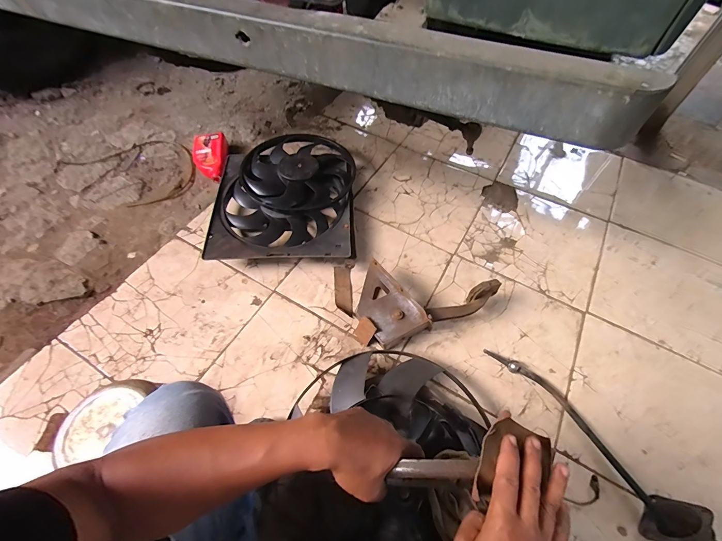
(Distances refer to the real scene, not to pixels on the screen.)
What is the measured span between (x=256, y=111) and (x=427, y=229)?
2.821ft

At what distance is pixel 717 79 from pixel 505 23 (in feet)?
5.70

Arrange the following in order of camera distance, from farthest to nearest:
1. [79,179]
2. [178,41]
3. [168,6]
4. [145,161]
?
[145,161] → [79,179] → [178,41] → [168,6]

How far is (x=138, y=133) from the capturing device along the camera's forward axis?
116.8 centimetres

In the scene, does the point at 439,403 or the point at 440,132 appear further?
the point at 440,132

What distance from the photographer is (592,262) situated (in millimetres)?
996

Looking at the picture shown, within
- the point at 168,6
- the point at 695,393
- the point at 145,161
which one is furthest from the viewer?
the point at 145,161

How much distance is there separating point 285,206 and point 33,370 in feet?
2.33

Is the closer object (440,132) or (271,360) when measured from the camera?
(271,360)

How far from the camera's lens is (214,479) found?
11.23 inches

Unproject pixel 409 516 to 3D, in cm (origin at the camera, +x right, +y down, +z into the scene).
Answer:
(8.4, 42.7, 56.1)

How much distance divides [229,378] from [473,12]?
2.901 ft

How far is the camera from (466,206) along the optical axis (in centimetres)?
112.6

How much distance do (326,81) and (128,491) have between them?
2.146 feet

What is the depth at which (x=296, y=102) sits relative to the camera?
1357 mm

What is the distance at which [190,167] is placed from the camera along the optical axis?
1154mm

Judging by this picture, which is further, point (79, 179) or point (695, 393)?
point (79, 179)

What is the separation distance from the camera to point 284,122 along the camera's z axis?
1300 millimetres

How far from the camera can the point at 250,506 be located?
1.745ft

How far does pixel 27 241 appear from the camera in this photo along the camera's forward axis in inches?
35.83

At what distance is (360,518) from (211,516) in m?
0.32

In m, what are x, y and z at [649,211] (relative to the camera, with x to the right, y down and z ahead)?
(0.980, -0.199, 1.100)

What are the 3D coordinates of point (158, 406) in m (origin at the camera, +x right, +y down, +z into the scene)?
(-0.221, 0.149, 0.353)
